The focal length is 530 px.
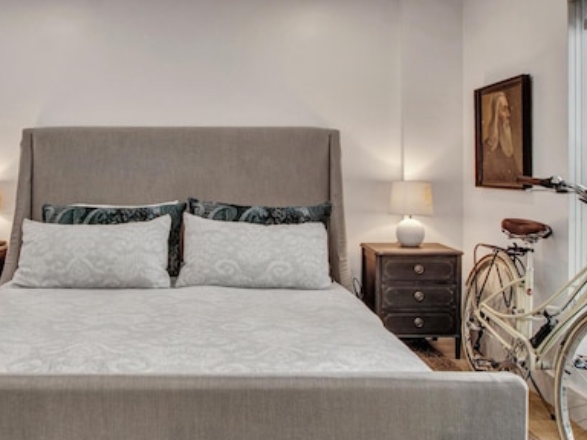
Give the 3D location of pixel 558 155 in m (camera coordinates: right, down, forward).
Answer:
(1.35, -0.34, 2.85)

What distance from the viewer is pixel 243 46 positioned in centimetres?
373

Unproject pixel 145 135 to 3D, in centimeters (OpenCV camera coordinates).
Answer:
(-100, -58, 346)

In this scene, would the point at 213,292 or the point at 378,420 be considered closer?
the point at 378,420

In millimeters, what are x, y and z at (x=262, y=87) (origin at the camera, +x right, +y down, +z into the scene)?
(-233, -955, 3751)

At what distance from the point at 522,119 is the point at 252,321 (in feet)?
6.54

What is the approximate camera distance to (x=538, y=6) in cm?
297

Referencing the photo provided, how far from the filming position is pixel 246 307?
7.91 feet

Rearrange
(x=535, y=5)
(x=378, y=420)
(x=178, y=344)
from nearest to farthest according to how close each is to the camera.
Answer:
(x=378, y=420) → (x=178, y=344) → (x=535, y=5)

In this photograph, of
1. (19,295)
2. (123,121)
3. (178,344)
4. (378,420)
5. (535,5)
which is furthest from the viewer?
(123,121)

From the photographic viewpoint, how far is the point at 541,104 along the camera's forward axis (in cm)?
300

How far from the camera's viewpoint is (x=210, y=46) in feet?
12.2

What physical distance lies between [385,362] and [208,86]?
8.44 feet

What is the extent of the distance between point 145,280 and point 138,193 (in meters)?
0.86

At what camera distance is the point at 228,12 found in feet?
12.1

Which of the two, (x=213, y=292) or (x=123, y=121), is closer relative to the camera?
(x=213, y=292)

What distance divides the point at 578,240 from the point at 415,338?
1.22m

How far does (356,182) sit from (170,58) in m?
1.62

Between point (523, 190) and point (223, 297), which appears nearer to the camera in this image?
point (223, 297)

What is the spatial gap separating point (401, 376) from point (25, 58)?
3.47 metres

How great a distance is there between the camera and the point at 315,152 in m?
3.59

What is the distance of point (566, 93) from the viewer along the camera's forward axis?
109 inches

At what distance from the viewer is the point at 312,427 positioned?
131 cm
